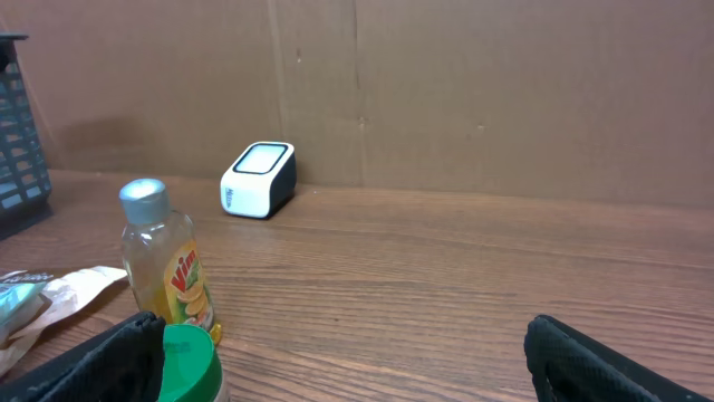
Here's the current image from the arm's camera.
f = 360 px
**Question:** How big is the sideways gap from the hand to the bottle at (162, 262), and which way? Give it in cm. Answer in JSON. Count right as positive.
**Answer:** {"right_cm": -14.7}

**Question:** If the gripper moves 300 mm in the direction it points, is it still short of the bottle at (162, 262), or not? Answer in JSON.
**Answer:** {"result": false}

